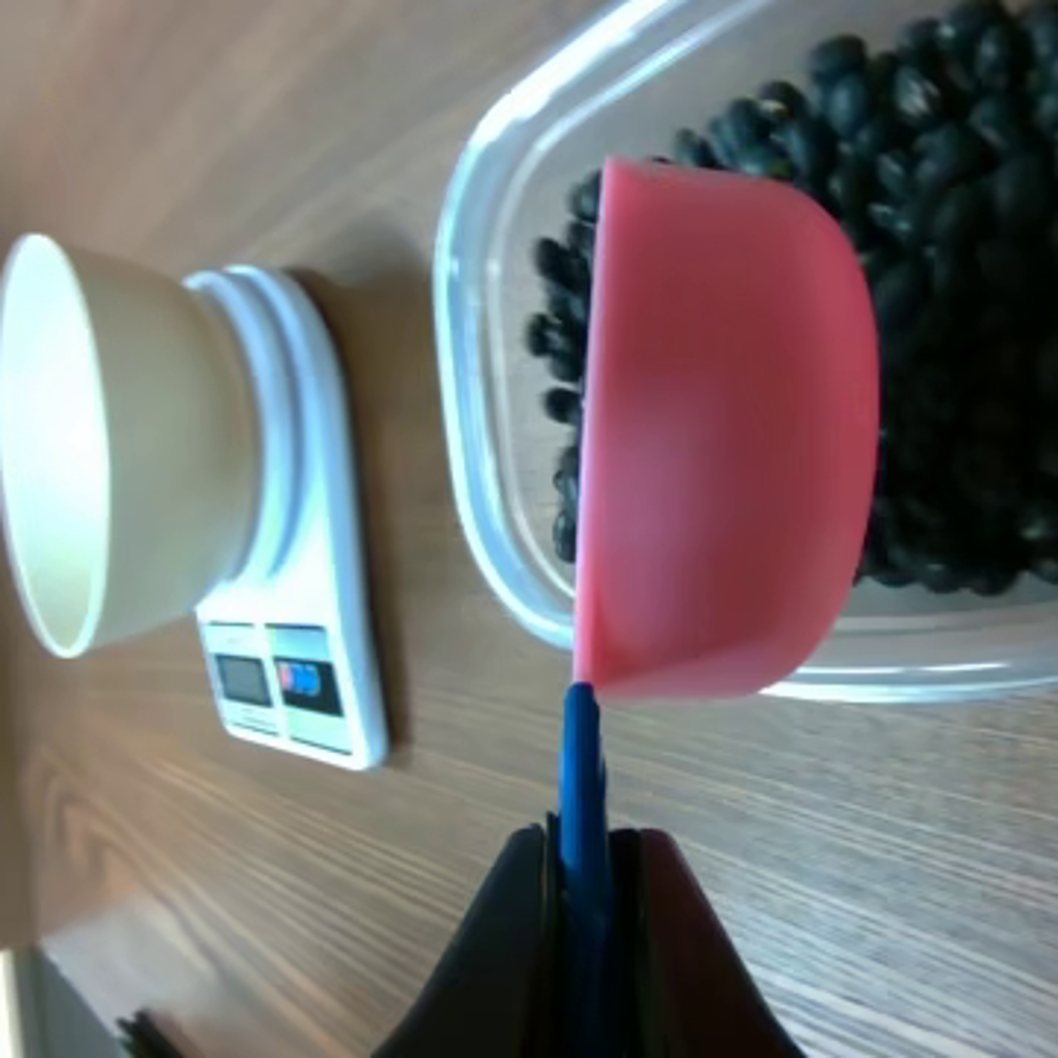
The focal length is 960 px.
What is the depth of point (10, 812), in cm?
101.1
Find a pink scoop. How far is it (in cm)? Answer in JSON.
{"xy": [733, 362], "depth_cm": 10.9}
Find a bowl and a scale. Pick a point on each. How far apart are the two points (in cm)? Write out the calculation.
Bowl: at (124, 421), depth ~ 32.3 cm
Scale: at (283, 618), depth ~ 41.3 cm
Offset in the image plane ~ 8.0 cm
Depth offset = 41.3 - 32.3 = 9.0 cm
Total distance = sqrt(offset in the image plane**2 + depth offset**2) = sqrt(8.0**2 + 9.0**2) = 12.0 cm
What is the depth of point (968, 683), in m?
0.129
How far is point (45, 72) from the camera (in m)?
0.714
